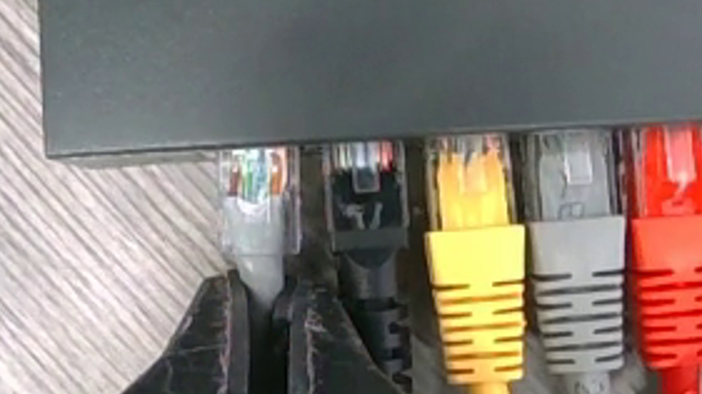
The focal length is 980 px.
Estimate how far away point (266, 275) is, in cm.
13.6
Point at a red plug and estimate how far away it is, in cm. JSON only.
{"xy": [678, 228], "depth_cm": 13.1}
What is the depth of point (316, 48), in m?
0.127
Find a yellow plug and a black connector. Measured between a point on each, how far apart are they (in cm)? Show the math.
Yellow plug: pixel (473, 243), depth ≈ 13.0 cm
Black connector: pixel (368, 185), depth ≈ 13.5 cm
Difference across the image ≈ 1.6 cm
Depth difference = 13.5 − 13.0 = 0.5 cm
Distance = √(difference across the image² + depth difference²) = √(1.6² + 0.5²) = 1.7 cm
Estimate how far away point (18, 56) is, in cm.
15.3
